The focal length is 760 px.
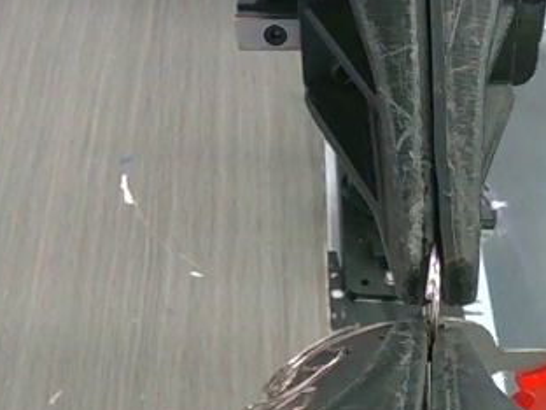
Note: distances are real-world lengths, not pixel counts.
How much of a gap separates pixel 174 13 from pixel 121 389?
1.203 feet

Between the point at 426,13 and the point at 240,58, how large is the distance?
577 mm

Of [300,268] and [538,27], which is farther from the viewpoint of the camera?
[300,268]

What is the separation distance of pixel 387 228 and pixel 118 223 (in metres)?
0.457

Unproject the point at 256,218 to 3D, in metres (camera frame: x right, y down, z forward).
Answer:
(-0.010, 0.011, 0.603)

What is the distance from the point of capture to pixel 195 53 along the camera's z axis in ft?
2.304

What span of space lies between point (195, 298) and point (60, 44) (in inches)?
10.50

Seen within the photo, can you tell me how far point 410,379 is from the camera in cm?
10.7

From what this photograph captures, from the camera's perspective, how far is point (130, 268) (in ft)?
1.854

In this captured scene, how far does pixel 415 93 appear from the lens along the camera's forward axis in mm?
136

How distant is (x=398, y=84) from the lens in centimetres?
13.6

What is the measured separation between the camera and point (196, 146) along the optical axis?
0.640m

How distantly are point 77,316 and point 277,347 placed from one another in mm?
133

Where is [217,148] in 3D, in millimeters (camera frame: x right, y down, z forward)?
(-41, -45, 641)

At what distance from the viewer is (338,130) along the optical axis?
183 millimetres

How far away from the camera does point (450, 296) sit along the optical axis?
0.131 metres

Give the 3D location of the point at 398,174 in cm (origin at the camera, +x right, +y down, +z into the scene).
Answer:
(2.3, -0.6, 13.6)

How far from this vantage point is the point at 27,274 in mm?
555
